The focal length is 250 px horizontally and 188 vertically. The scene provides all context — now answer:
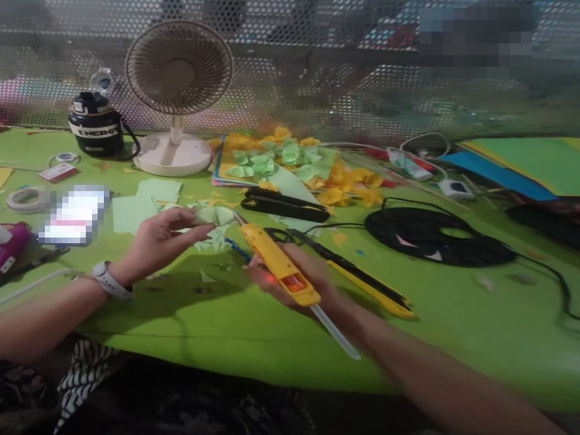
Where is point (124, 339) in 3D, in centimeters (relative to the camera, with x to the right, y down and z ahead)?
(-18.1, 19.2, 25.7)

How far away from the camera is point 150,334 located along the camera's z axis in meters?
0.272

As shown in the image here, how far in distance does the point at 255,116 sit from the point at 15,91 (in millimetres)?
796

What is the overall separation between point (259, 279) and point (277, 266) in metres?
0.039

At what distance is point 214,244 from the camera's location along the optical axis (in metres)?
0.402

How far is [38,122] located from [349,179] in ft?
2.714

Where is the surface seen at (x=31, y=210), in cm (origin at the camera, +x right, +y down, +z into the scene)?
(-44.5, -0.7, 30.7)

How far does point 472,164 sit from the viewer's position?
30.38 inches

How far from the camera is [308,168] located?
0.557 metres

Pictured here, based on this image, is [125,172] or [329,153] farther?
[329,153]

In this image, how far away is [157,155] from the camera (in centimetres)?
47.5

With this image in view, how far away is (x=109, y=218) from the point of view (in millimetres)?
359

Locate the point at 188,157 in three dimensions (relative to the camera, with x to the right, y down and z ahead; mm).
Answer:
(-207, -175, 506)

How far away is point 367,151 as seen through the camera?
2.609 feet

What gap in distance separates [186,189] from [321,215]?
0.264 m

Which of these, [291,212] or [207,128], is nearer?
[291,212]

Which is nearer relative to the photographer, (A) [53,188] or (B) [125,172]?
(A) [53,188]

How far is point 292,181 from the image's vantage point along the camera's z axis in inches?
21.67

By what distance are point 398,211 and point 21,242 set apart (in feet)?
2.220

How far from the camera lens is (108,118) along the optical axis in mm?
394

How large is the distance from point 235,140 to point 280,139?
115mm
